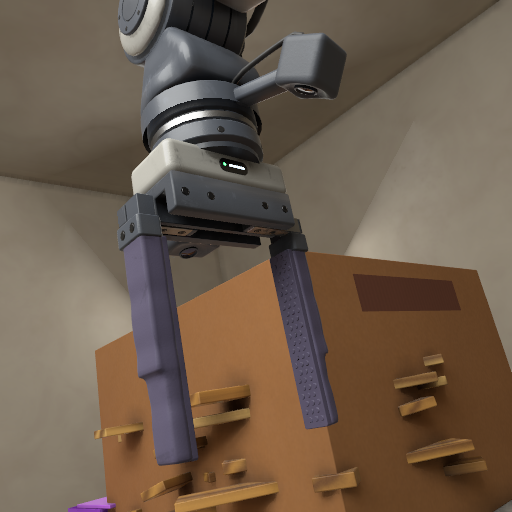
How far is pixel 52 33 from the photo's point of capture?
84.57 inches

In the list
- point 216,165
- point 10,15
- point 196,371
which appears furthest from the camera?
point 10,15

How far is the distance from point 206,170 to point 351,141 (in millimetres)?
3028

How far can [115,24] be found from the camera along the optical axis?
216.5 centimetres

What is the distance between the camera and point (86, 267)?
3.295 m

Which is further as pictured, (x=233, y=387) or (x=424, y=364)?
(x=424, y=364)

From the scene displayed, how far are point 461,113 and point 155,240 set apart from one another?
8.938ft

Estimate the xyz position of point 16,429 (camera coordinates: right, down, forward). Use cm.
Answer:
(-133.0, 96.4, 268.4)

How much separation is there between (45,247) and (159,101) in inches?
125.60

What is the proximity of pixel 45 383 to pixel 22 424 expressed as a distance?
252 millimetres

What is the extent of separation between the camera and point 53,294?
308.4cm

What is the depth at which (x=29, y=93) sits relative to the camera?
8.120 feet

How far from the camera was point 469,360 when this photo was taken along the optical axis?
0.974 meters

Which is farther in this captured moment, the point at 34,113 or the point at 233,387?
the point at 34,113

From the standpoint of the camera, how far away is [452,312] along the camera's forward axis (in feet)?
3.277

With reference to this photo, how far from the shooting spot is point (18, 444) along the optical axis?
266.5 centimetres

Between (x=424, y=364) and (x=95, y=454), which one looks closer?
(x=424, y=364)

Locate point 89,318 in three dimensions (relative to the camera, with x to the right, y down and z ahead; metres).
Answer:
(-1.096, 0.411, 3.181)

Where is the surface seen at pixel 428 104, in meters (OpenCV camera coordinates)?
(0.974, -0.855, 2.728)

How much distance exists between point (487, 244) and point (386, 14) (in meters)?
1.258

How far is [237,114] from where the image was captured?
0.854ft

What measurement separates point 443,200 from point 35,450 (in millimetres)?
2649

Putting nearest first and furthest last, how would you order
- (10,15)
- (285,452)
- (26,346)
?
(285,452) < (10,15) < (26,346)
